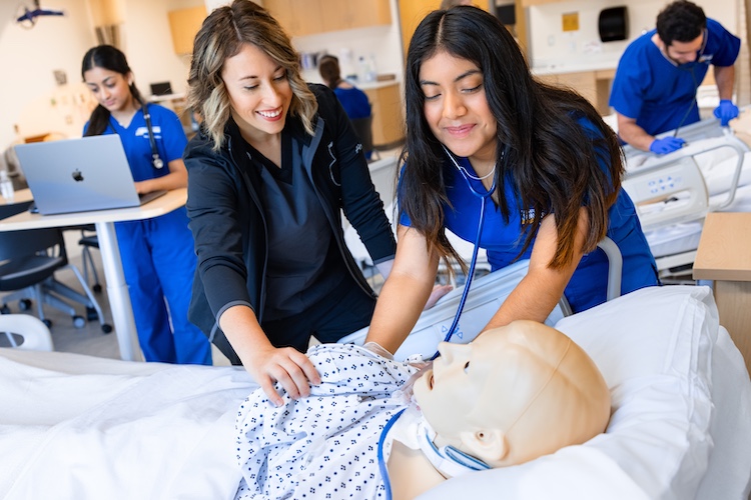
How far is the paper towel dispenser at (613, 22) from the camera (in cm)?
625.4
